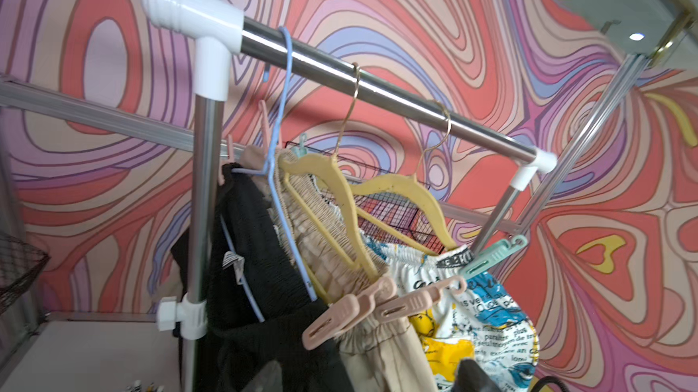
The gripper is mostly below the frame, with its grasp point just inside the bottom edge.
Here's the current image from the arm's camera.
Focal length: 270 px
Moving straight along its axis, the tool tip reaches the level of the pink clothespin at column 337, row 322 after 66 mm.
Measured sideways from the fingers, the position of the pink clothespin at column 337, row 322 is 21 mm to the left.
